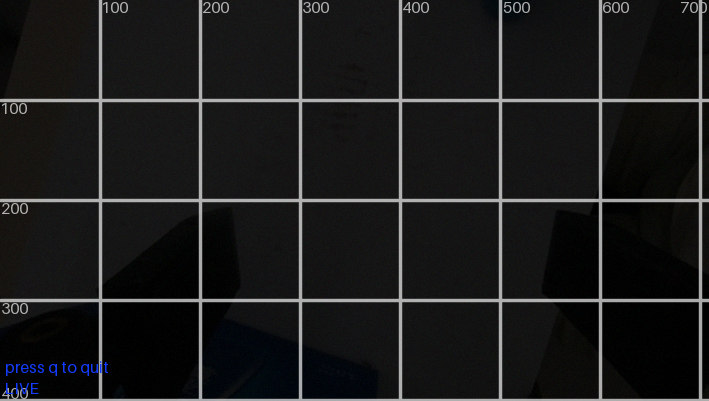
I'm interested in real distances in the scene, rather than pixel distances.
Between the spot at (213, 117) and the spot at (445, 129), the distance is 21.6 cm.
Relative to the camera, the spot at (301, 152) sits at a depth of 33.5 cm.
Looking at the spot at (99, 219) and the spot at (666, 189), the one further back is the spot at (666, 189).
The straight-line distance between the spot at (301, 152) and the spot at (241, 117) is 6.7 cm.
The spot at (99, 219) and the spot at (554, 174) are 42.8 cm apart.
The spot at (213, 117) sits 34.2 cm from the camera.
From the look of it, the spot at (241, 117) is 34.0 cm from the camera.
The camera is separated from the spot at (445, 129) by 32.4 cm.
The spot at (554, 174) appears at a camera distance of 31.7 cm.
